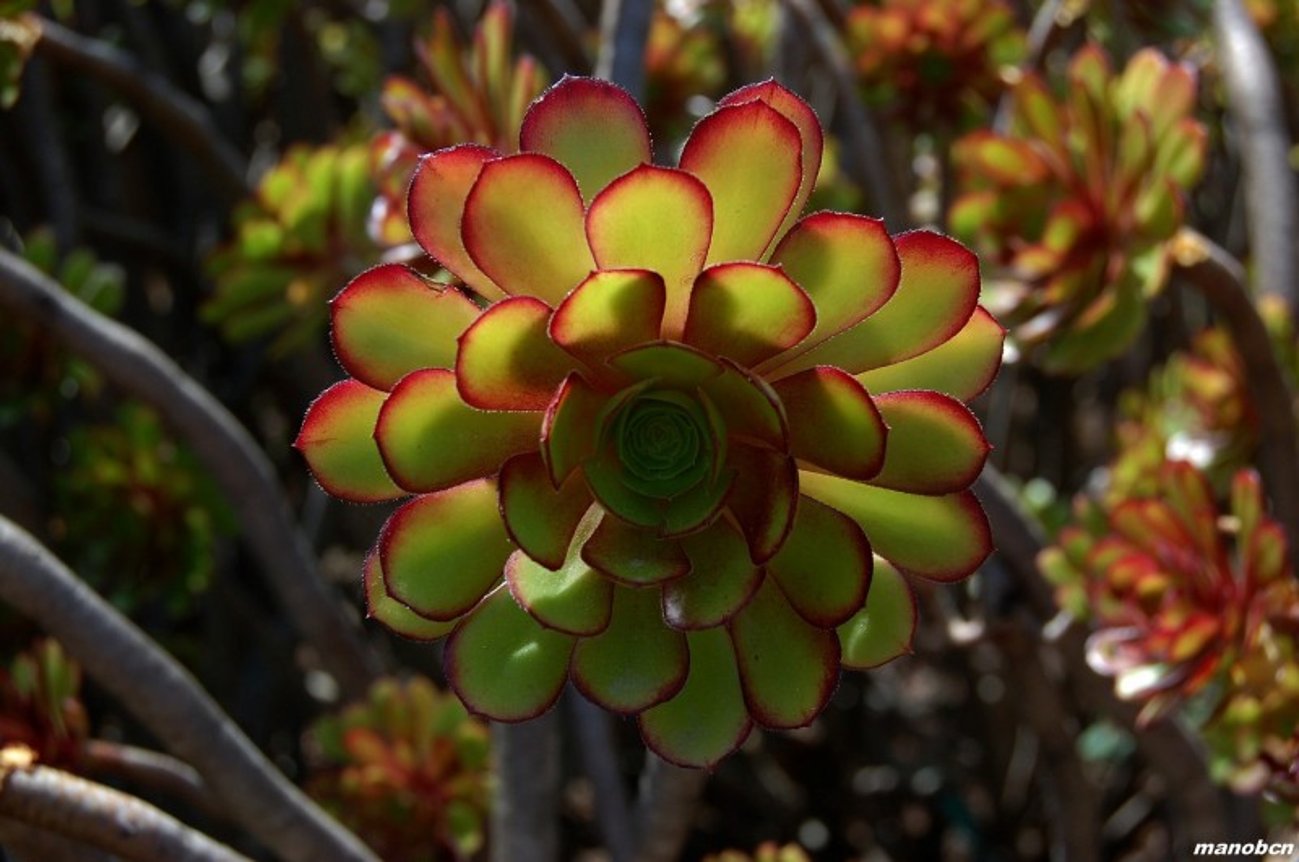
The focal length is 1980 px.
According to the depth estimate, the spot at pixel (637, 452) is 448 millimeters from the camera.
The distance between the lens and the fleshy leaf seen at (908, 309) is 446 millimeters.
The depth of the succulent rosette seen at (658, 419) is 450 millimeters.
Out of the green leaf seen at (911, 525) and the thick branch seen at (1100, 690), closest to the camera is the green leaf.
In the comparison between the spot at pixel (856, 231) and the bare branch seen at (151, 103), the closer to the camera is the spot at pixel (856, 231).
